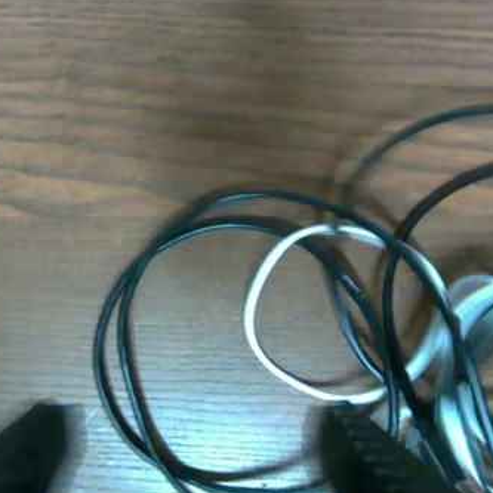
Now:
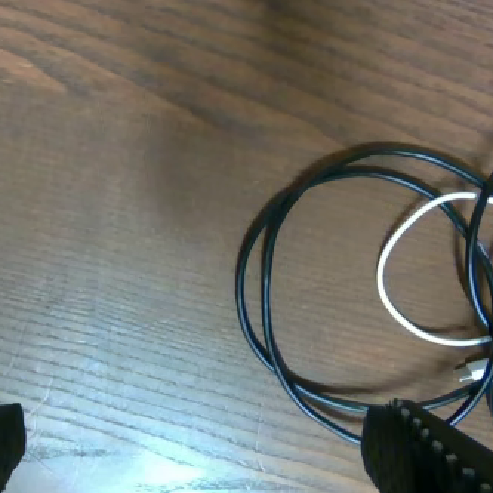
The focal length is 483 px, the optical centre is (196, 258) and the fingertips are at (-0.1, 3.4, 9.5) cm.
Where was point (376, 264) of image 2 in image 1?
[243, 324]
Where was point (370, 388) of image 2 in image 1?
[276, 465]
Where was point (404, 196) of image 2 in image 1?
[258, 240]
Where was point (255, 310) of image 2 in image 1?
[123, 401]
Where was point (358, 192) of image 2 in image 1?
[207, 247]
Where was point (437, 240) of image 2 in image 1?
[308, 280]
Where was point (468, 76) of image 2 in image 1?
[299, 97]
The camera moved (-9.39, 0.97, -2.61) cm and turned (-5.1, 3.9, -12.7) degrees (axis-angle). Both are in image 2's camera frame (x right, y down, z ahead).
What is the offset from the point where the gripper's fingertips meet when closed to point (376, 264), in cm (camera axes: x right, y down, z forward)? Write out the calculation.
Same point in image 1: (243, 324)
Lens distortion: small
With the camera's turn undone = (243, 324) rotated by (5.1, -3.9, 12.7) degrees = (199, 286)
Shift in x = 199 − 376 = -177 px
Pixels from centre = 199 − 196 = 3 px
Depth = (focal length × move right − pixels from centre × move ahead) / shift = (483 × (-9.39) − 3 × (-2.61)) / (-177) = (-4535.37 − (-7.83)) / (-177) = -4527.54 / (-177) = 25.6 cm
Right of the camera = (x − centre x) × depth / focal length = (376 − 196) × 25.6 / 483 = 9.5 cm
Down from the camera = (y − centre y) × depth / focal length = (264 − 258) × 25.6 / 483 = 0.3 cm
From the fingertips = (right, down, depth) − fingertips = (9.5, 0.3, 25.6) − (-0.1, 3.4, 9.5) = (9.6, -3.1, 16.1) cm
Between the fingers? no
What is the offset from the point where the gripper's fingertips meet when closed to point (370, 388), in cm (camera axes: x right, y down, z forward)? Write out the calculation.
Same point in image 1: (276, 465)
Lens distortion: small
With the camera's turn undone = (276, 465) rotated by (5.1, -3.9, 12.7) degrees = (200, 423)
Shift in x = 200 − 370 = -170 px
Pixels from centre = 200 − 196 = 4 px
Depth = (focal length × move right − pixels from centre × move ahead) / shift = (483 × (-9.39) − 4 × (-2.61)) / (-170) = (-4535.37 − (-10.44)) / (-170) = -4524.93 / (-170) = 26.6 cm
Right of the camera = (x − centre x) × depth / focal length = (370 − 196) × 26.6 / 483 = 9.6 cm
Down from the camera = (y − centre y) × depth / focal length = (388 − 258) × 26.6 / 483 = 7.2 cm
From the fingertips = (right, down, depth) − fingertips = (9.6, 7.2, 26.6) − (-0.1, 3.4, 9.5) = (9.7, 3.8, 17.1) cm
Between the fingers? no
